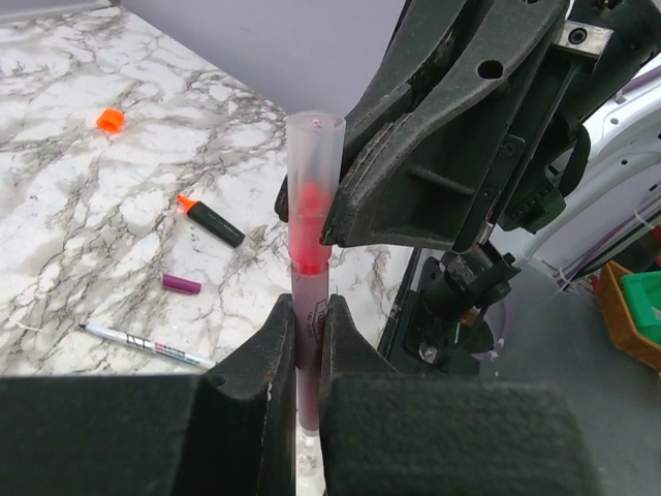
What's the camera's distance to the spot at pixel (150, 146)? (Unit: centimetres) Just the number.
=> 56.2
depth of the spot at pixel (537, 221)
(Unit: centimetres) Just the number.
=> 28.4
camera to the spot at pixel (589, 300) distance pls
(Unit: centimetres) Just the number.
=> 80.2
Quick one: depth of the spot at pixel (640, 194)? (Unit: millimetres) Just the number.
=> 681
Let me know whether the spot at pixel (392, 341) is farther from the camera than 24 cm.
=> Yep.
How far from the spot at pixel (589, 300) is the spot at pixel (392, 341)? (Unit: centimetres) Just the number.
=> 51.8
